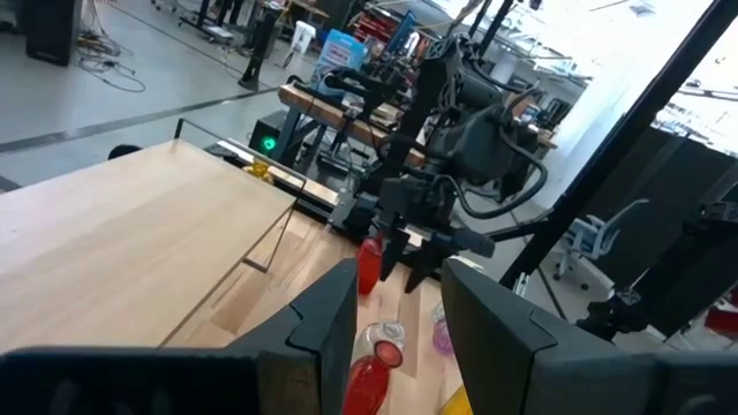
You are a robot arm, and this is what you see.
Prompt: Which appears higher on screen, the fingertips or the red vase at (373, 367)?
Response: the fingertips

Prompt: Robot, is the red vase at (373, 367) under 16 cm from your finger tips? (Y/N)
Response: N

